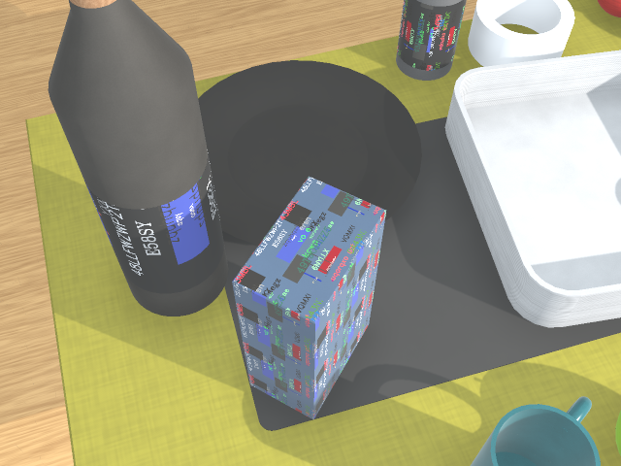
nearer the camera? the box at pixel (309, 294) or the plate at pixel (304, 138)
Answer: It's the box.
Camera-to-spot at (381, 451) range?
Answer: Maybe 53.7cm.
Looking at this photo, what's the depth of the spot at (309, 337)?
Answer: 43.3cm or so.
Let me know the depth of the mug at pixel (540, 438).
Answer: Close to 49.4cm.
Which is the more faraway one, the spot at (433, 26) or the spot at (158, 453)?
Answer: Looks like the spot at (433, 26).
Work out whether the spot at (189, 190) or the spot at (580, 145) is the more distant one.
Answer: Probably the spot at (580, 145).
In this photo, does the spot at (443, 443) lie less than 100cm from the point the shot was taken from?
Answer: Yes
